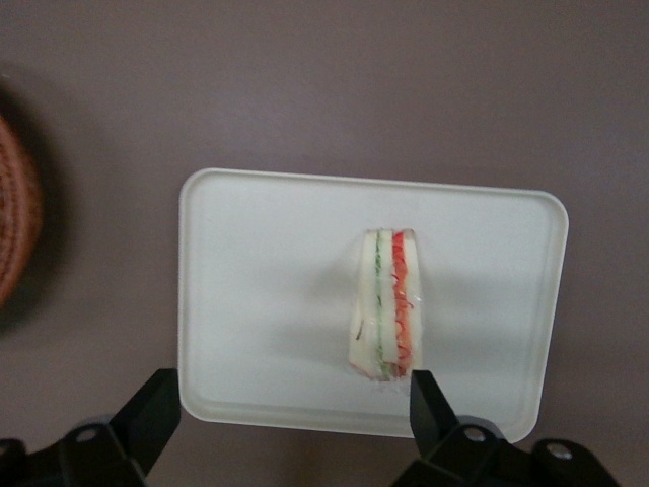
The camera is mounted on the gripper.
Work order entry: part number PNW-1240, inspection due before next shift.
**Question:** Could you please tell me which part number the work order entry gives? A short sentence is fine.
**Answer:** The part number given is PNW-1240.

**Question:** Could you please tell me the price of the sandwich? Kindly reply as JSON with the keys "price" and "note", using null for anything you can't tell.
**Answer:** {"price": null, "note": "The price can't be told from the photo."}

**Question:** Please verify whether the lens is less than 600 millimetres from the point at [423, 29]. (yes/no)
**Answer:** Yes.

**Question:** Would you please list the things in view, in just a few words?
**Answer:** Sandwich, white tray, part of a woven basket, black gripper fingers.

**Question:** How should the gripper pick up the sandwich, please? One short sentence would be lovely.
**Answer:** Please grip it gently by its sides so that the soft bread isn't crushed.

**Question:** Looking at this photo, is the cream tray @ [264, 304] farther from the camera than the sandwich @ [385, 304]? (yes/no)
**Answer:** Yes.

